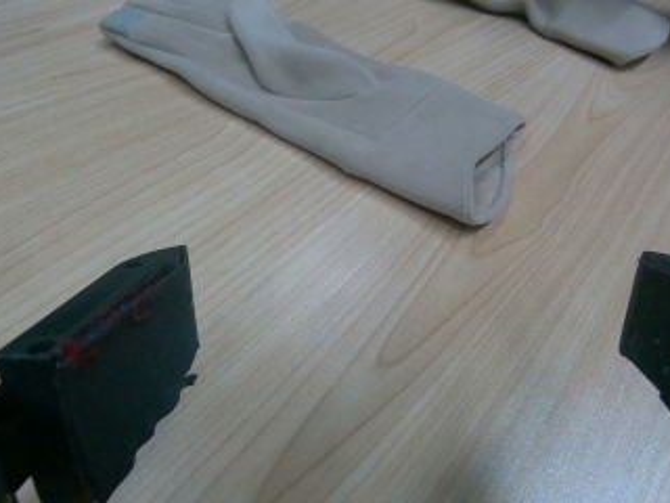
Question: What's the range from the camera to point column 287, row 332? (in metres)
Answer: 0.146

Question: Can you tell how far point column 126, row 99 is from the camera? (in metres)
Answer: 0.232

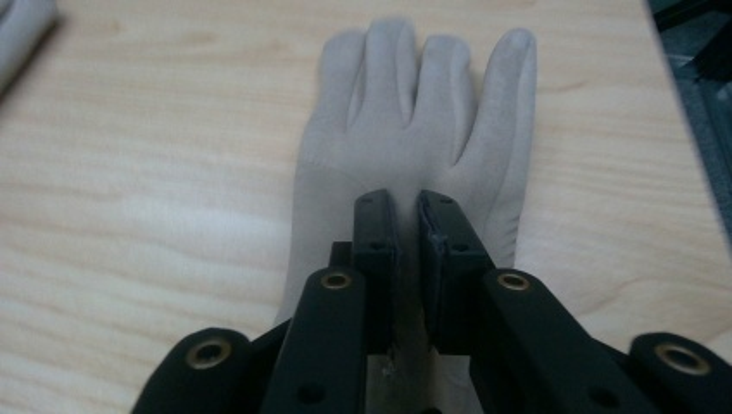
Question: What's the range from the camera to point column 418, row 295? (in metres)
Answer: 0.094

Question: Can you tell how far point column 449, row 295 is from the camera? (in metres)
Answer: 0.076

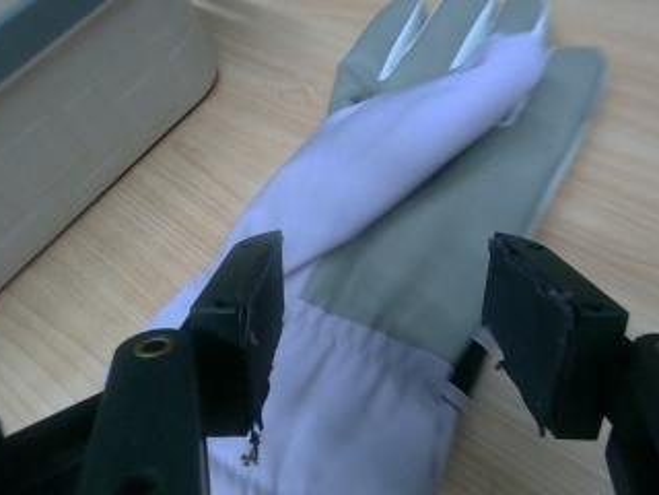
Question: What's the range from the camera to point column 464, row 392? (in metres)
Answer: 0.128

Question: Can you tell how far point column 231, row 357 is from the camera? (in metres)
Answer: 0.073

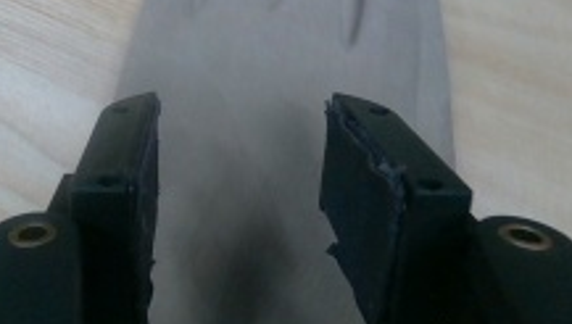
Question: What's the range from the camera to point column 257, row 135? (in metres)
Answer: 0.142

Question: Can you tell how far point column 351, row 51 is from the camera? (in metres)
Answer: 0.166

